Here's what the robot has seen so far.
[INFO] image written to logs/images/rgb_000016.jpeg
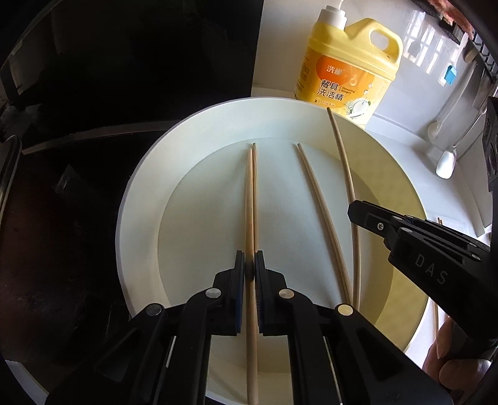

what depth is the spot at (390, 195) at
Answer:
about 18.8 cm
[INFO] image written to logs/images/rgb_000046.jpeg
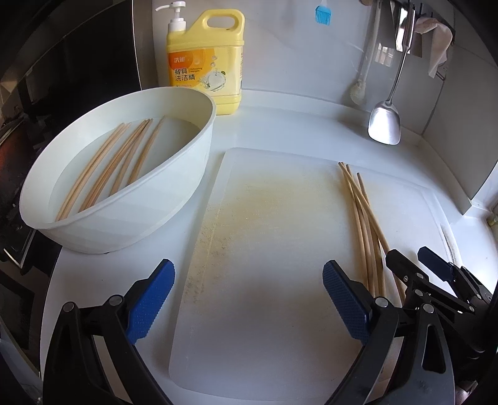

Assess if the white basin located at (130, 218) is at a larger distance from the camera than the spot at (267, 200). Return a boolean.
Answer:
false
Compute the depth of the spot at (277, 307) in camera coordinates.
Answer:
about 12.9 cm
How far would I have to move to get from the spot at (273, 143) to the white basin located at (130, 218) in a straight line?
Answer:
about 22.8 cm
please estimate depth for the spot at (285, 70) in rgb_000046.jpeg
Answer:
about 32.4 cm
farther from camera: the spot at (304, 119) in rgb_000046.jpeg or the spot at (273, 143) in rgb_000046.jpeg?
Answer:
the spot at (304, 119) in rgb_000046.jpeg
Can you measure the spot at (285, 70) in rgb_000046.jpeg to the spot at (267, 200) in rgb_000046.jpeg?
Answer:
about 31.7 cm
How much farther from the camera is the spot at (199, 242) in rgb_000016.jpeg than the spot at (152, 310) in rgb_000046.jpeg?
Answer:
8.9 cm
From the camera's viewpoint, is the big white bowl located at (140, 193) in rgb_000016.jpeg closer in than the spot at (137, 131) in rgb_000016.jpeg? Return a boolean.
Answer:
true
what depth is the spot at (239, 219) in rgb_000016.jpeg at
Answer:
about 17.8 cm
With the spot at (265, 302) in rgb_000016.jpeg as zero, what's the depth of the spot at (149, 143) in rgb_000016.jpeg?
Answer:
about 17.1 cm
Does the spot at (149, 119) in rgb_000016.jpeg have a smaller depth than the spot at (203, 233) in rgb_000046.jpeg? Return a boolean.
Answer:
false
